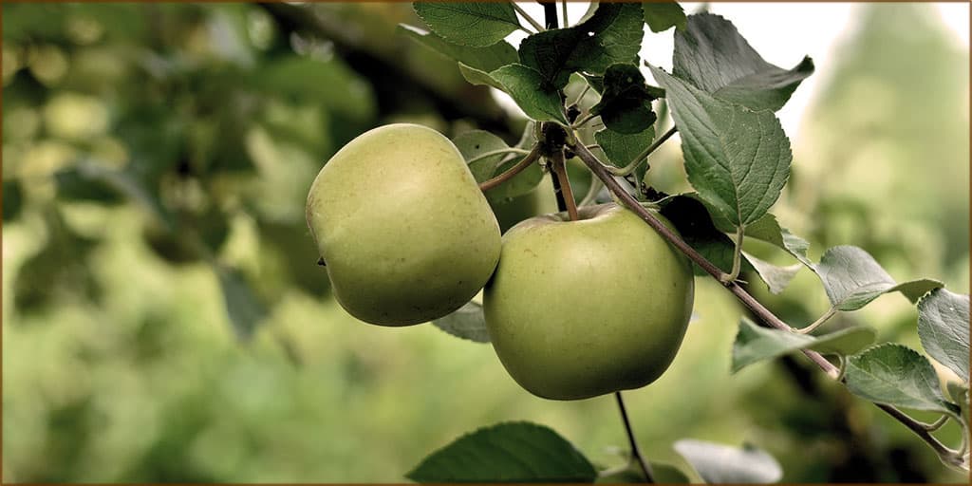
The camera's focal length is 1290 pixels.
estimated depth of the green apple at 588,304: 18 in.
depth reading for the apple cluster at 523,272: 18 in.
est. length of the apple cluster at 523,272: 6 in.
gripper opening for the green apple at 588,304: 3 in.
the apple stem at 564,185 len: 1 in.
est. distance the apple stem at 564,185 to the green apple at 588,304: 2 in.
